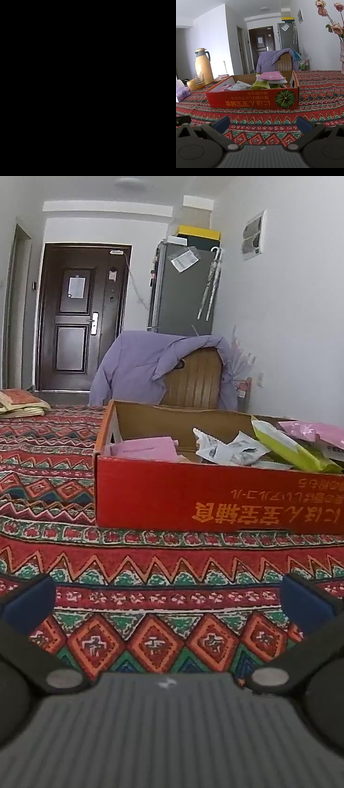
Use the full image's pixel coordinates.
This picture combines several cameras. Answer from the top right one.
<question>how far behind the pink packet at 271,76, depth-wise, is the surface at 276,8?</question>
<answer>2.85 metres</answer>
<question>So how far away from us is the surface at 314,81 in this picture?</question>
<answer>0.49 metres</answer>
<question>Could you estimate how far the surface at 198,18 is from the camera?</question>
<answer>2.52 metres</answer>
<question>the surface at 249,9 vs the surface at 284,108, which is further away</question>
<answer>the surface at 249,9</answer>
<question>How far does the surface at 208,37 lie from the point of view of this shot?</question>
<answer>2.71 metres</answer>
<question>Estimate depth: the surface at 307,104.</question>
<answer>0.30 metres</answer>
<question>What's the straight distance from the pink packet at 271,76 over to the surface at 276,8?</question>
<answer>4.16 metres</answer>
